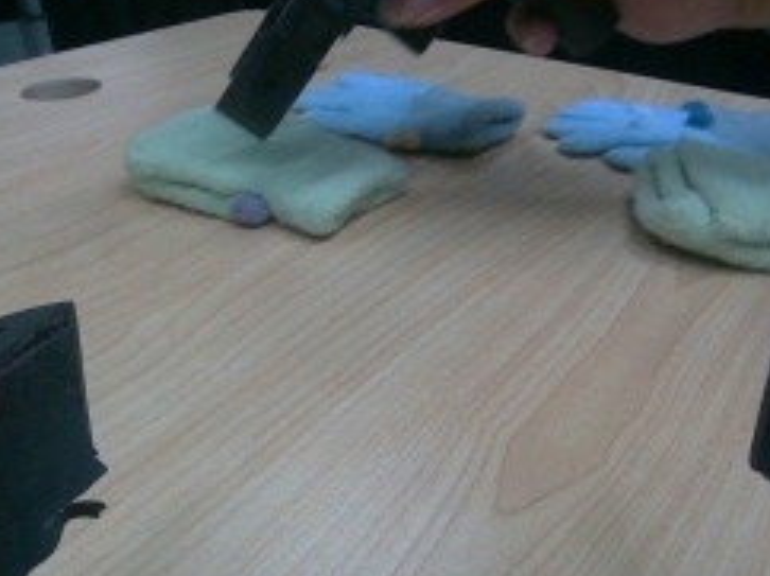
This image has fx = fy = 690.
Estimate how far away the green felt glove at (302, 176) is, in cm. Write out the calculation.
Physical span ≈ 12.0 cm
Endpoints: (129, 149), (405, 192)
Apparent span = √((405 - 129)² + (192 - 149)²) = 279 px
Distance from the camera = focal length × physical span / apparent span = 690 × 12.0 / 279 = 29.7 cm
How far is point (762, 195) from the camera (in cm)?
24.7
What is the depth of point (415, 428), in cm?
18.6
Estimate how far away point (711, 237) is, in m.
0.25
